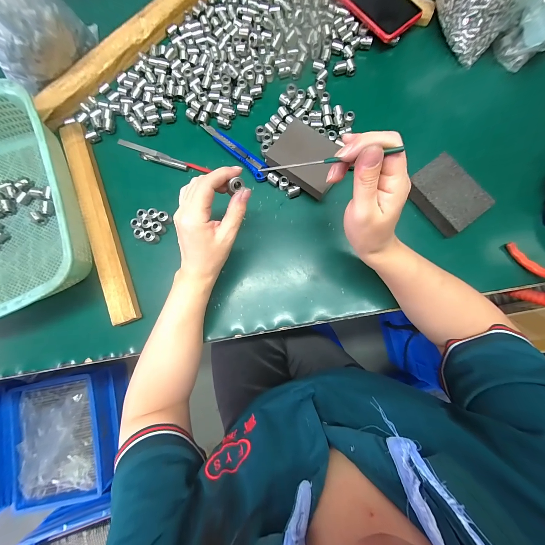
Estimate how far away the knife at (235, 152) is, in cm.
37.3
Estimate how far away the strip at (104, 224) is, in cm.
35.5
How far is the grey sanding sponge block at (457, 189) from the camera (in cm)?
33.9
